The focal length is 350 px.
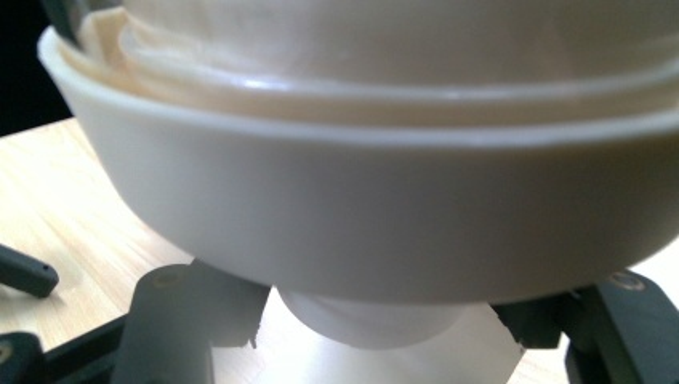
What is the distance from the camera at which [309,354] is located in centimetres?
19.0

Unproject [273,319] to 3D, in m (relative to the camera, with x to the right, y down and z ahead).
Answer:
(-0.041, 0.080, 0.219)

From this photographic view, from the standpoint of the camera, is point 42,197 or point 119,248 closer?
point 119,248

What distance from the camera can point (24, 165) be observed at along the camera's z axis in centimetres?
36.4

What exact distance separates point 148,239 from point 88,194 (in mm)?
103

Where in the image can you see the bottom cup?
(385, 328)

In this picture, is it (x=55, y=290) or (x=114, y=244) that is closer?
(x=55, y=290)

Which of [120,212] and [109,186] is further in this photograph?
[109,186]

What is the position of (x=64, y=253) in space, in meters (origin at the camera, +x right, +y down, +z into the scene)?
(-0.208, 0.046, 0.262)

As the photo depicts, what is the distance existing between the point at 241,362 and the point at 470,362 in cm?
12.3

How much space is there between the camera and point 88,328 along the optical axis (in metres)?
0.210

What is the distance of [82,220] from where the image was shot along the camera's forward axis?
296 millimetres

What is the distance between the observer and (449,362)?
172 mm

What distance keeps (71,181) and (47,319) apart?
17.9 centimetres

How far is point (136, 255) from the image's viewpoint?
263mm

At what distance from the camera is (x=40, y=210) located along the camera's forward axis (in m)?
0.305

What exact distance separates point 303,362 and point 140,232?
185 mm

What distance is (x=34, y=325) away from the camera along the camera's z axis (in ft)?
0.693
